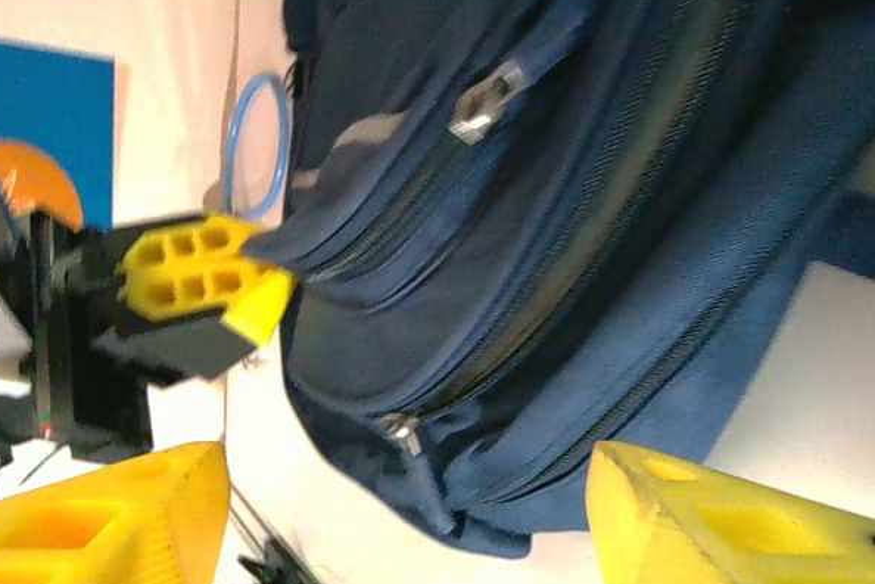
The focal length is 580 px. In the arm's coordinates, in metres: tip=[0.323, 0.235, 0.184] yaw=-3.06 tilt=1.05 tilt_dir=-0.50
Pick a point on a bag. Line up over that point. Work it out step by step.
Bag: pixel (585, 127)
Spot straight below the gripper: (832, 377)
Gap right in the picture ≈ -0.007 m
Gap up in the picture ≈ 0.067 m
Picture right, in the arm's axes = (cos(yaw), sin(yaw)) = (cos(-3.06), sin(-3.06)) = (-0.997, -0.082)
Picture up, in the arm's axes = (-sin(yaw), cos(yaw)) = (0.082, -0.997)
Move = gap right * picture right + gap up * picture up = -0.007 * (-0.997, -0.082) + 0.067 * (0.082, -0.997) = (0.012, -0.066) m
Target = tip + move = (0.323, 0.235) + (0.012, -0.066) = (0.335, 0.169) m
Length of the move = sqrt(0.012^2 + (-0.066)^2) = 0.067 m
Lined up before the move (within 0.02 m)? 0.067 >= 0.02, so no
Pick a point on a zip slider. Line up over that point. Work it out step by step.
Zip slider: pixel (556, 34)
Spot straight below the gripper: (832, 377)
Gap right in the picture ≈ -0.012 m
Gap up in the picture ≈ 0.089 m
Picture right, in the arm's axes = (cos(yaw), sin(yaw)) = (cos(-3.06), sin(-3.06)) = (-0.997, -0.082)
Picture up, in the arm's axes = (-sin(yaw), cos(yaw)) = (0.082, -0.997)
Move = gap right * picture right + gap up * picture up = -0.012 * (-0.997, -0.082) + 0.089 * (0.082, -0.997) = (0.019, -0.088) m
Target = tip + move = (0.323, 0.235) + (0.019, -0.088) = (0.342, 0.147) m
Length of the move = sqrt(0.019^2 + (-0.088)^2) = 0.090 m
Lined up before the move (within 0.02 m)? 0.090 >= 0.02, so no
